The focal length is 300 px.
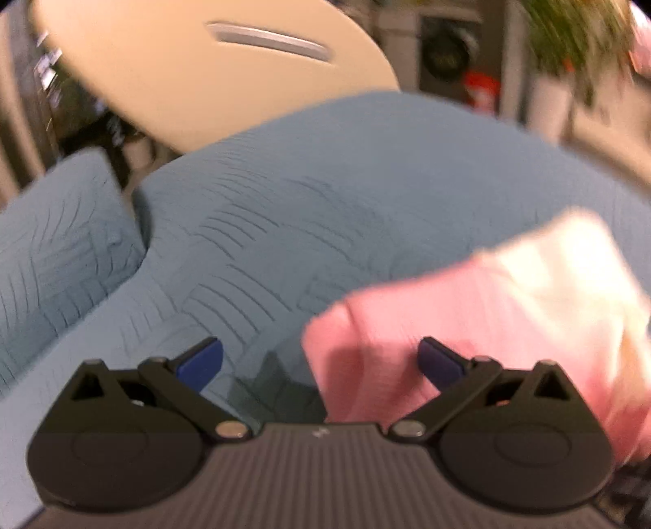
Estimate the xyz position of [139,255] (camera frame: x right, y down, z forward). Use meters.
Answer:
(-0.229, -0.022, 0.327)

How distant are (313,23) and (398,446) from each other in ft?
3.086

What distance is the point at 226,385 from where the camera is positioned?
192mm

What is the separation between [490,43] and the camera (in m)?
1.410

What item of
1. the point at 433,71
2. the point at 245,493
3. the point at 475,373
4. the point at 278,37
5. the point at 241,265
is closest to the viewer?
the point at 245,493

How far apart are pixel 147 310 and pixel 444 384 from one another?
0.870 feet

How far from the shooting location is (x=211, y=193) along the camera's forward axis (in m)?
0.382

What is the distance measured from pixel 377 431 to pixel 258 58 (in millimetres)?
810

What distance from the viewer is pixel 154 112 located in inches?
20.64

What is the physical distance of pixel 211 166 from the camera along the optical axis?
445 mm

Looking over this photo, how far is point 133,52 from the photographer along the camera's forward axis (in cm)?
39.7

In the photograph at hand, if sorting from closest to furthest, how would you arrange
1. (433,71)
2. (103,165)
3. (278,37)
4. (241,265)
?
(241,265) → (103,165) → (278,37) → (433,71)

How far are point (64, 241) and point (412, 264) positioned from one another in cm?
38.0

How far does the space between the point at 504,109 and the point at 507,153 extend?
73.46 inches

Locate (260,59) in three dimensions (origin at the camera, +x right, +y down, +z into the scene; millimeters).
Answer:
(-155, -541, 610)

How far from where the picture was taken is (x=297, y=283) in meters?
0.247

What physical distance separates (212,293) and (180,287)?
0.136ft

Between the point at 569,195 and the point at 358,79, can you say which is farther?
the point at 358,79

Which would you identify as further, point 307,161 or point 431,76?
point 431,76

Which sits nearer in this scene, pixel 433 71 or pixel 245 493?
pixel 245 493

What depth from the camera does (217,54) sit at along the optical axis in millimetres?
536

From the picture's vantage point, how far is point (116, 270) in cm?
29.9

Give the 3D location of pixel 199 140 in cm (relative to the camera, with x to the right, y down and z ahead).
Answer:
(-29.5, -31.8, 63.1)
